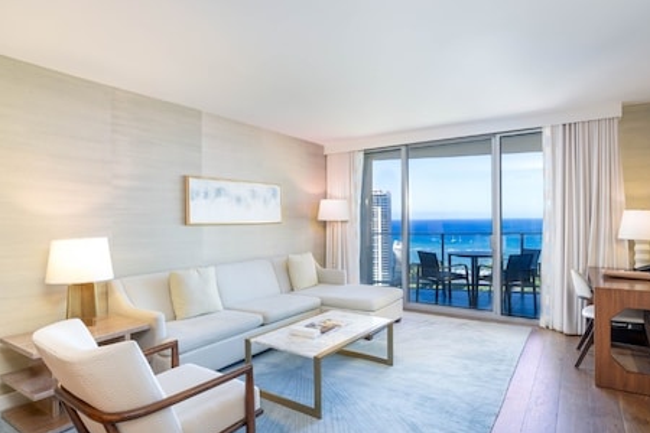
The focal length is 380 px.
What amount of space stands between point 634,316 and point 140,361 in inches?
135

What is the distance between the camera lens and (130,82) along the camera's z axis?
3.36 m

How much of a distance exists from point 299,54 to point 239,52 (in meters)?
0.43

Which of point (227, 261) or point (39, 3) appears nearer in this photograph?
point (39, 3)

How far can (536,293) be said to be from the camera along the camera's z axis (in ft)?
15.7

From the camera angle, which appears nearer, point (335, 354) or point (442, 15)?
point (442, 15)

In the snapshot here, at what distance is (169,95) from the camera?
3.71 meters

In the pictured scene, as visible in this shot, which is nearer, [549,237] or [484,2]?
[484,2]

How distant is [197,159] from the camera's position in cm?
417

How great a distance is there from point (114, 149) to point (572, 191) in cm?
470

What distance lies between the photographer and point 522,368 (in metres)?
3.15

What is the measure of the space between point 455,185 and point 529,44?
8.92 feet

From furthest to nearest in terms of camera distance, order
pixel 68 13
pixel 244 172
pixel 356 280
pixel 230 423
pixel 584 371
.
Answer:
pixel 356 280 > pixel 244 172 > pixel 584 371 > pixel 68 13 > pixel 230 423

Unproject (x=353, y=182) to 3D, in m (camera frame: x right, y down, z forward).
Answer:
(0.45, -0.52, 5.78)

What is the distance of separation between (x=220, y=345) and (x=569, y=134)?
4240 millimetres

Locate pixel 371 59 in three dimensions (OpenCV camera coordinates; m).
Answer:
(0.36, -1.17, 2.83)

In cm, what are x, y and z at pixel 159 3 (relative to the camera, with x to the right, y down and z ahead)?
(-90, -116, 214)

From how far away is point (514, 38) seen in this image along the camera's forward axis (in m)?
2.43

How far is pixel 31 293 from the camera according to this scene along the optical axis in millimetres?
2931

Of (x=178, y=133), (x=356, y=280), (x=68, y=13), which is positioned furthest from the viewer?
(x=356, y=280)

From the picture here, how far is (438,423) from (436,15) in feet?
8.17

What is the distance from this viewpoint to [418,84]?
3331mm

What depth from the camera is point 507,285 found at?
4678 millimetres
